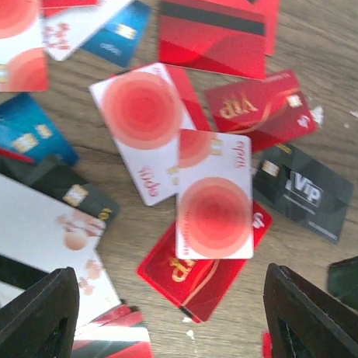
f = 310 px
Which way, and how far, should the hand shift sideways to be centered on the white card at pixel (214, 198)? Right by 2.9 cm
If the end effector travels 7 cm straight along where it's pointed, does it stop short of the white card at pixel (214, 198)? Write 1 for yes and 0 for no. 1
